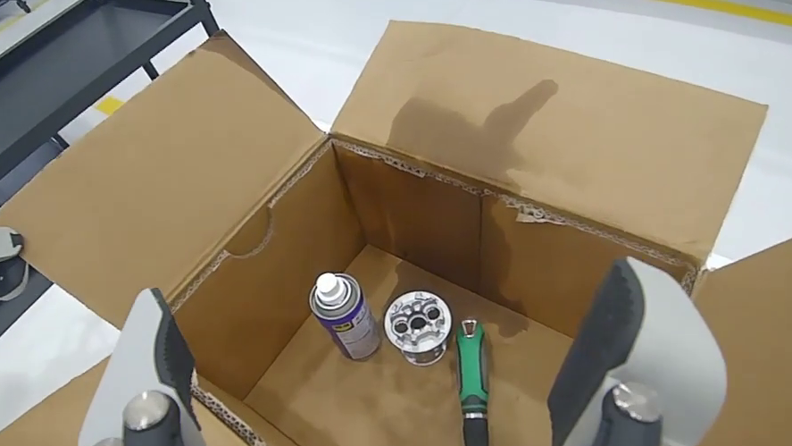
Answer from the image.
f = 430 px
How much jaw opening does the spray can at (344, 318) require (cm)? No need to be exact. That'd be about 4 centimeters.
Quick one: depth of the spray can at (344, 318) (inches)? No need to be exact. Depth: 14 inches.
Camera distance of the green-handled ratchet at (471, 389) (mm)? I'd estimate 361 millimeters.
